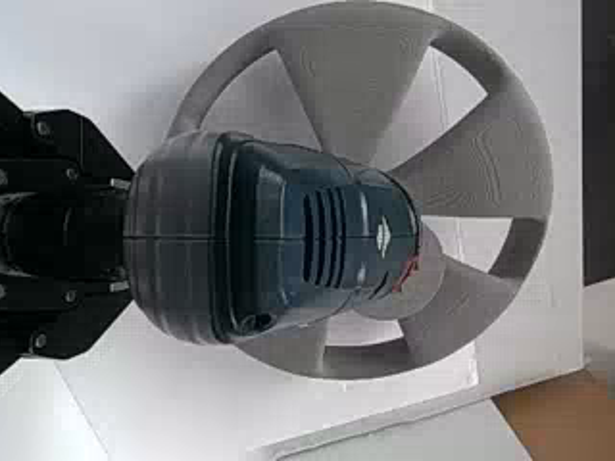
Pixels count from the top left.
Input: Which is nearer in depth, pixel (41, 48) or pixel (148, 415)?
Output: Weighing pixel (41, 48) against pixel (148, 415) for camera distance, the nearer is pixel (41, 48).
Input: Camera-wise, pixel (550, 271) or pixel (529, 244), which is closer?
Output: Measured from the camera, the closer of pixel (550, 271) and pixel (529, 244) is pixel (529, 244).
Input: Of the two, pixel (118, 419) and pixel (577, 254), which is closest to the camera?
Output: Measured from the camera, the closer of pixel (118, 419) and pixel (577, 254) is pixel (118, 419).
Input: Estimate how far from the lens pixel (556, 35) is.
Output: The photo places pixel (556, 35) at a depth of 91.4cm.
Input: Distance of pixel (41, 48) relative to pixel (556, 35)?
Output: The distance from pixel (556, 35) to pixel (41, 48) is 100.9cm.
